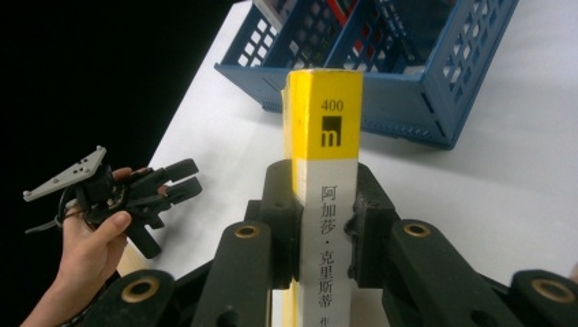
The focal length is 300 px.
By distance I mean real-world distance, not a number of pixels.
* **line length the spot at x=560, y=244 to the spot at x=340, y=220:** 182 mm
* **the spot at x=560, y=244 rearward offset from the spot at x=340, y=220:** 95 mm
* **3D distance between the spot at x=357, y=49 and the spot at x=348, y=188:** 227 mm
